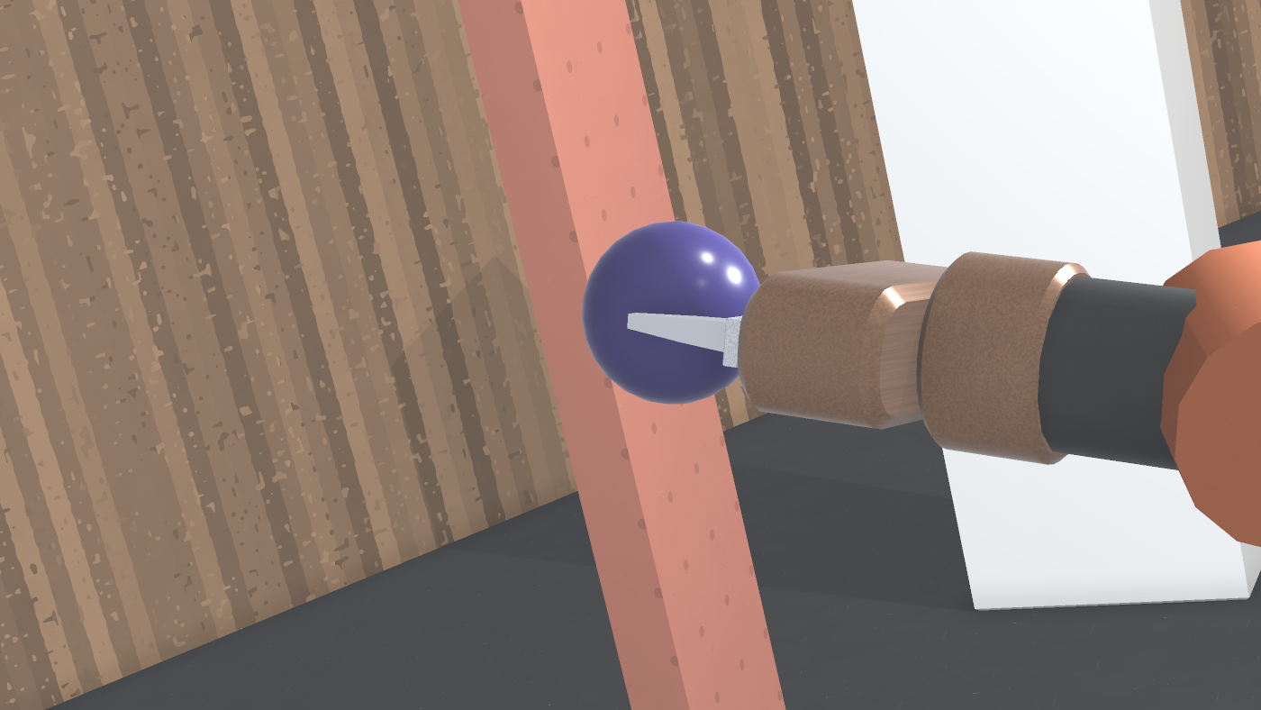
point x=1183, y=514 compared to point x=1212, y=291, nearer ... Point x=1212, y=291
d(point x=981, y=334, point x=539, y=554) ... 2.59m
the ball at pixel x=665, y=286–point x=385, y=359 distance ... 2.55m
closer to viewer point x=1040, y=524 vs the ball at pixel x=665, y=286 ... The ball at pixel x=665, y=286
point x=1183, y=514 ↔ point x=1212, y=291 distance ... 2.01m
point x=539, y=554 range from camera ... 3.43m
